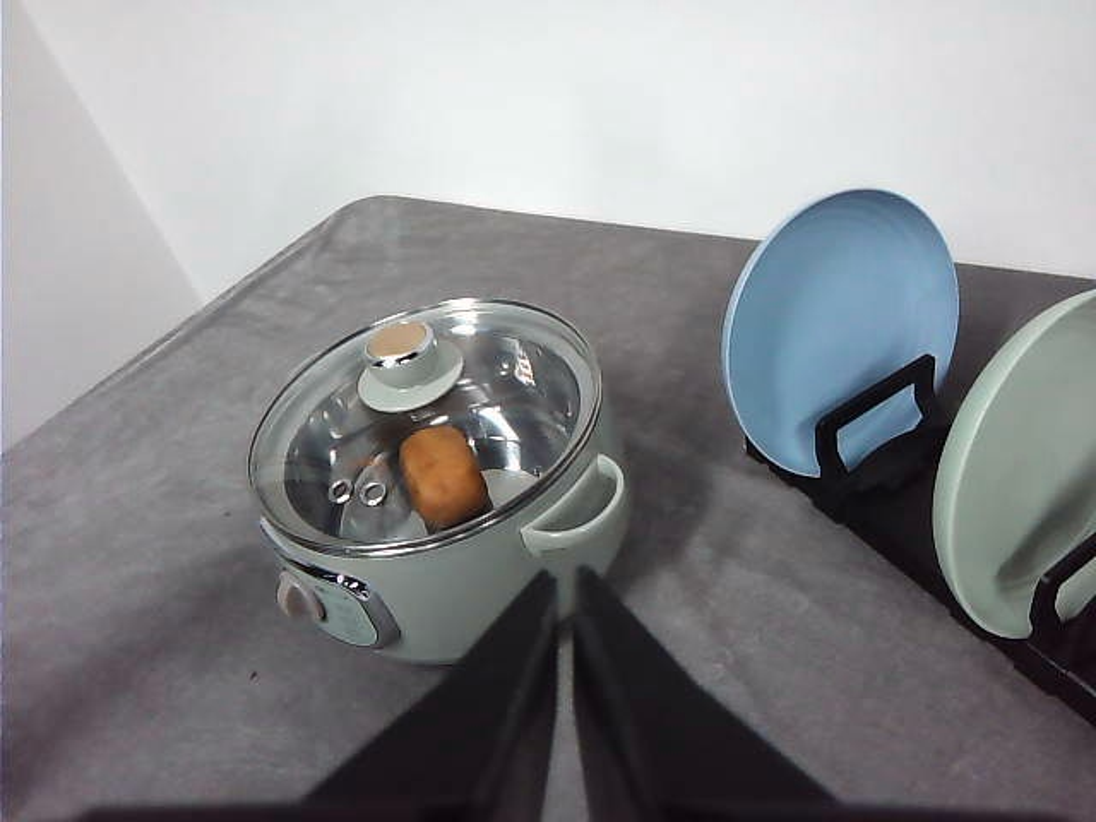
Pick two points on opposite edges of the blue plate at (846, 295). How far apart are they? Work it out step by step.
Actual size: about 19.3 cm
Opposite edges: (731, 400), (944, 241)
Apparent size = sqrt((944 - 731)^2 + (400 - 241)^2) = 266 px
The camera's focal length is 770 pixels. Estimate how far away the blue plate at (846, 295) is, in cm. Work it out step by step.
Depth = focal length * actual size / apparent size = 770 * 19.3 / 266 = 55.9 cm
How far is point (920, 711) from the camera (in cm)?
44.6
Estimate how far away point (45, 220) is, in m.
1.36
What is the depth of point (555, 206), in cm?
97.0
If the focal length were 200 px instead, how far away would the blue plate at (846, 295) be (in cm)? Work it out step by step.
Depth = focal length * actual size / apparent size = 200 * 19.3 / 266 = 14.5 cm
